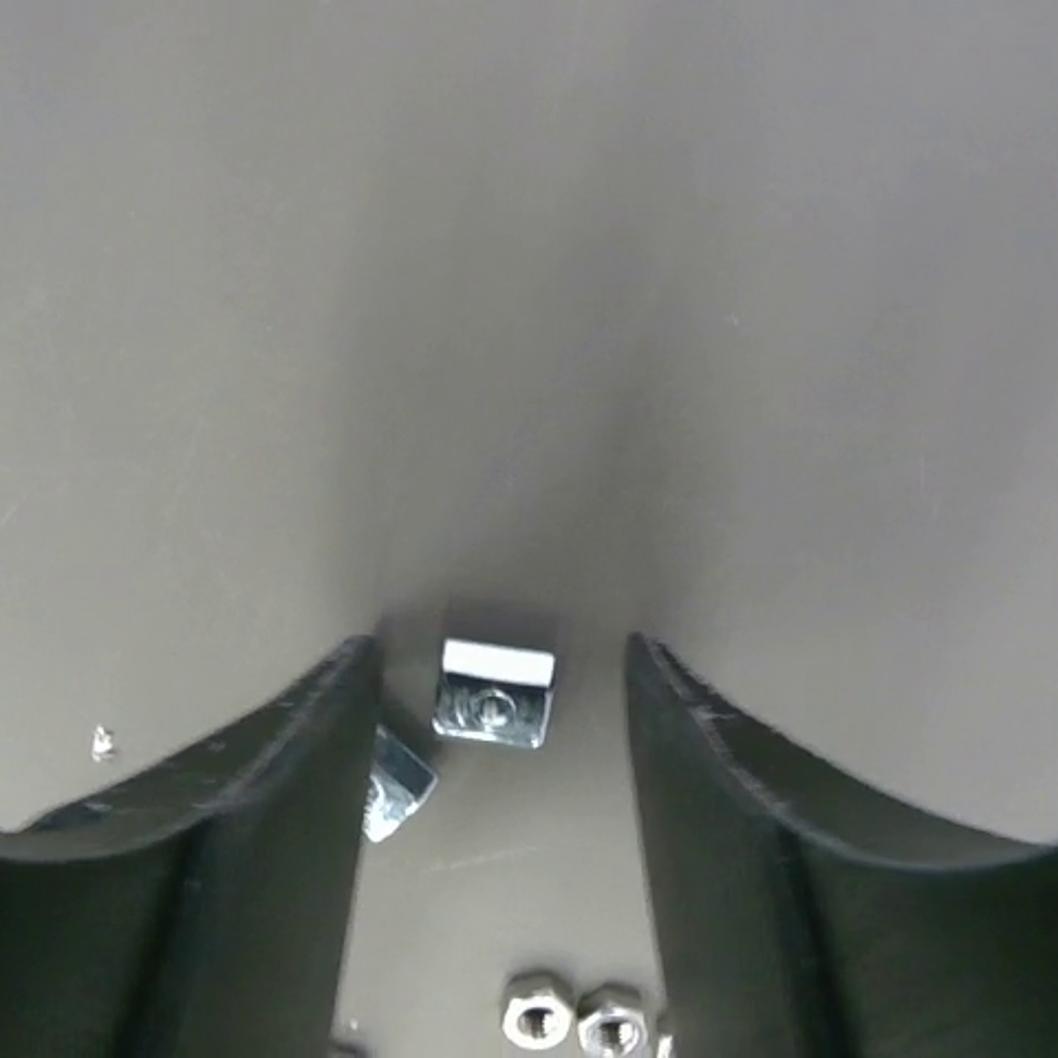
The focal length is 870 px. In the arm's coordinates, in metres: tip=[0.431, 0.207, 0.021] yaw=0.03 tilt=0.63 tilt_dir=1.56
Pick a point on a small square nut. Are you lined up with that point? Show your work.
Small square nut: pixel (494, 688)
Going straight down, the gripper lands at: (500, 648)
Gap right in the image ≈ -0.001 m
Gap up in the image ≈ -0.008 m
Image right, in the arm's axes = (cos(yaw), sin(yaw)) = (cos(0.03), sin(0.03)) = (1.000, 0.030)
Image up, in the arm's axes = (-sin(yaw), cos(yaw)) = (-0.030, 1.000)
Move = gap right × image right + gap up × image up = -0.001 × (1.000, 0.030) + (-0.008) × (-0.030, 1.000) = (-0.001, -0.008) m
Goal = tip + move = (0.431, 0.207) + (-0.001, -0.008) = (0.430, 0.199) m
Length of the move = √((-0.001)² + (-0.008)²) = 0.008 m
Lined up (within 0.02 m)? 0.008 < 0.02, so yes
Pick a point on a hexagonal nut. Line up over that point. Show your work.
Hexagonal nut: pixel (538, 1012)
Going straight down, the gripper lands at: (500, 648)
Gap right in the image ≈ 0.008 m
Gap up in the image ≈ -0.083 m
Image right, in the arm's axes = (cos(yaw), sin(yaw)) = (cos(0.03), sin(0.03)) = (1.000, 0.030)
Image up, in the arm's axes = (-sin(yaw), cos(yaw)) = (-0.030, 1.000)
Move = gap right × image right + gap up × image up = 0.008 × (1.000, 0.030) + (-0.083) × (-0.030, 1.000) = (0.010, -0.083) m
Goal = tip + move = (0.431, 0.207) + (0.010, -0.083) = (0.441, 0.124) m
Length of the move = √(0.010² + (-0.083)²) = 0.084 m
Lined up before the move (within 0.02 m)? 0.084 ≥ 0.02, so no
